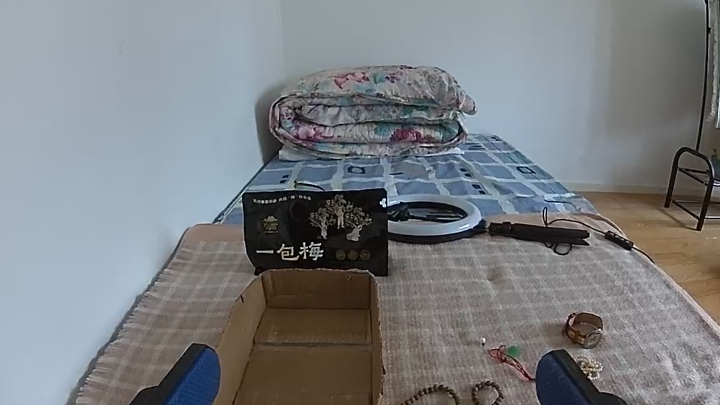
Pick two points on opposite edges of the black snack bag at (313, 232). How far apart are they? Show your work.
True size ~ 23.5 cm
Edge pixels: (244, 234), (387, 231)
Size in the image = sqrt((387 - 244)**2 + (234 - 231)**2) = 143 px
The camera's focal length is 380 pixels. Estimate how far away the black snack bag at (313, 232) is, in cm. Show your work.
Distance from the camera = focal length * true size / size in the image = 380 * 23.5 / 143 = 62.4 cm
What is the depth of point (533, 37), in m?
1.625
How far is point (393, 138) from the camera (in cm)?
137.5
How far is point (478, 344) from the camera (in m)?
0.474
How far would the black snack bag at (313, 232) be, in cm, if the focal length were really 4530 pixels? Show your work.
Distance from the camera = focal length * true size / size in the image = 4530 * 23.5 / 143 = 744.4 cm
